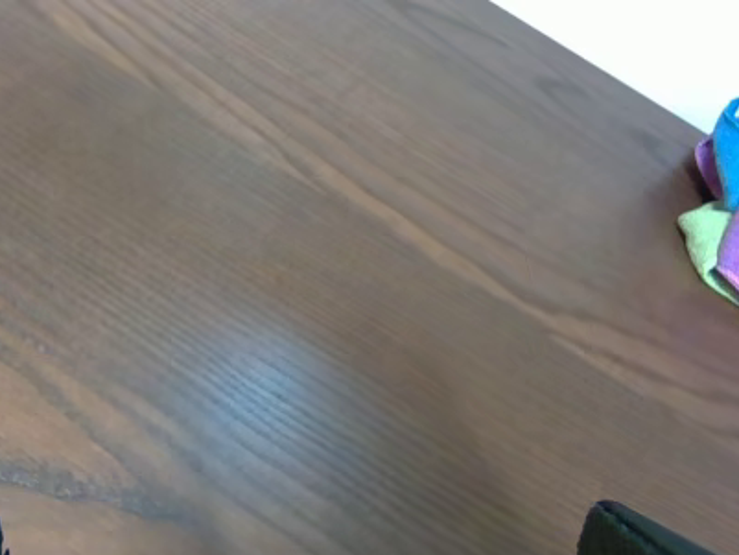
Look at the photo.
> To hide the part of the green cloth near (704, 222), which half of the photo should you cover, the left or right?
right
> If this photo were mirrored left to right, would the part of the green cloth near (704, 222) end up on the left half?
yes
